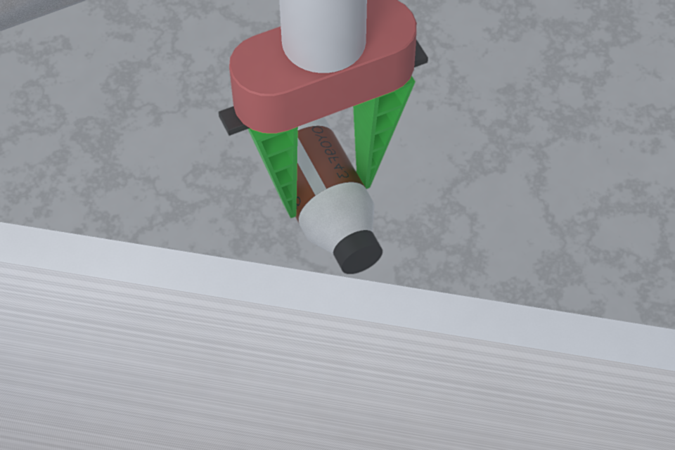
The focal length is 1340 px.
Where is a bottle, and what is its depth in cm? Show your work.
Position in the image: (334, 200)
Opposite edges: (296, 218), (361, 181)
Apparent span = √((361 − 296)² + (218 − 181)²) = 75 px
True span ≈ 4.9 cm
Depth = focal length × true span / apparent span = 1340 × 4.9 / 75 = 87.5 cm
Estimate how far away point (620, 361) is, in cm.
56.9
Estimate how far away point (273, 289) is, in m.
0.589
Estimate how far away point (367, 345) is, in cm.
59.9
